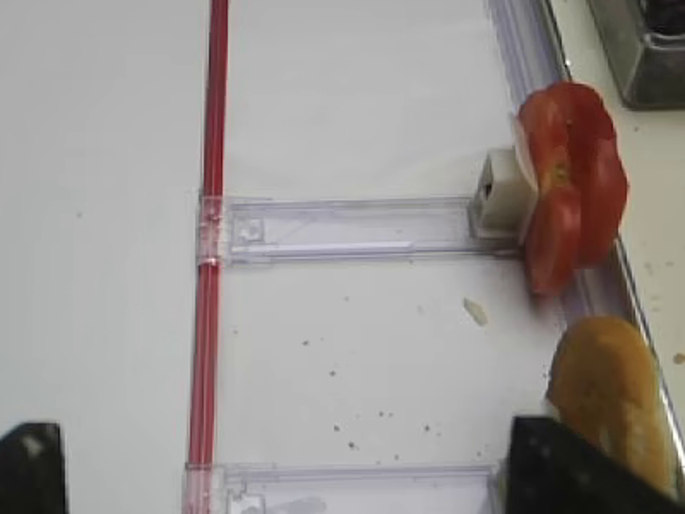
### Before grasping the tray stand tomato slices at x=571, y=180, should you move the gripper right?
yes

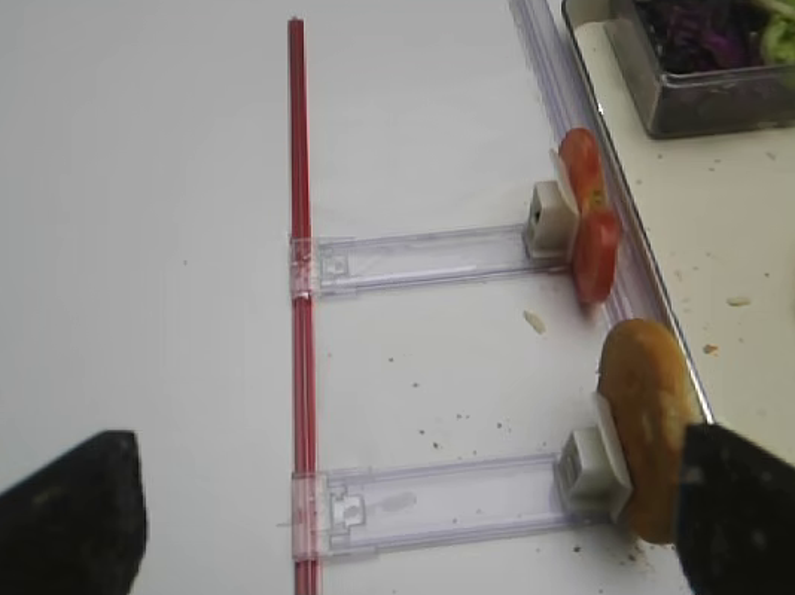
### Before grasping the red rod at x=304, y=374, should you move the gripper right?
no

